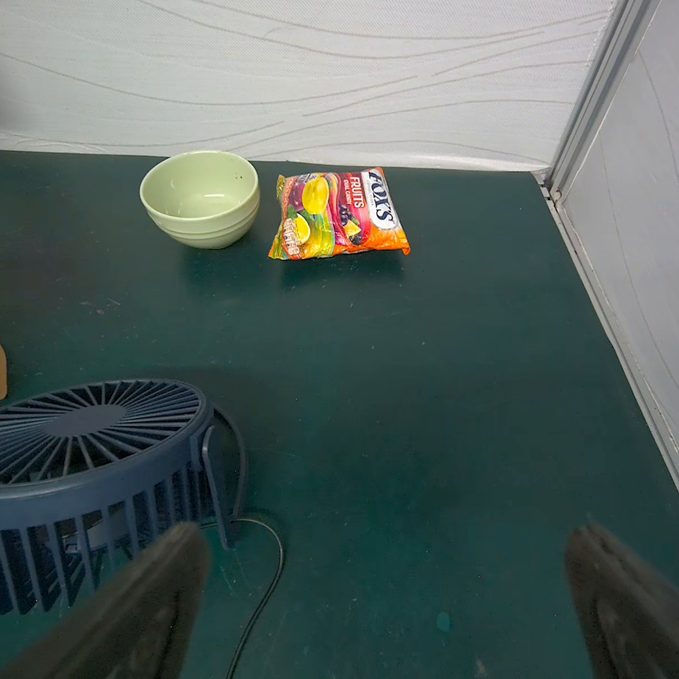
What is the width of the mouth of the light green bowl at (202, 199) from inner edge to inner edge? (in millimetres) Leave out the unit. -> 107
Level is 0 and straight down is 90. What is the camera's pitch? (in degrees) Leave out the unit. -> 54
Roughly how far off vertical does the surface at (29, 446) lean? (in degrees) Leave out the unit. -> 54
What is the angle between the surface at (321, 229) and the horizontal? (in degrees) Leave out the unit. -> 27
